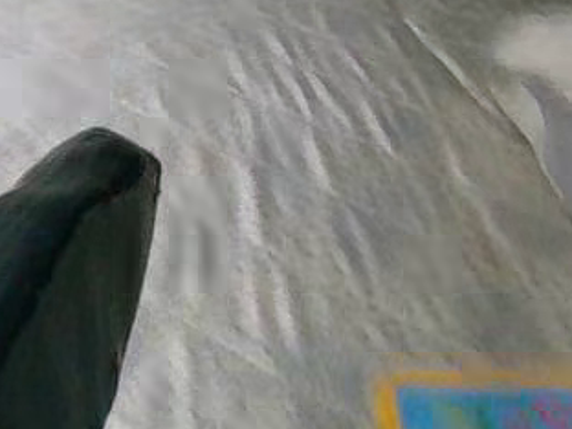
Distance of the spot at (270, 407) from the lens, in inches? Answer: 20.2 in
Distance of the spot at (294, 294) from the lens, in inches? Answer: 23.3 in
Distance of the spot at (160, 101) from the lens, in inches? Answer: 32.1 in
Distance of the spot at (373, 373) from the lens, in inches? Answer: 21.0 in
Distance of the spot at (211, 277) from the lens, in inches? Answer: 23.9 in
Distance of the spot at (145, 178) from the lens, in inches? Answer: 3.8 in
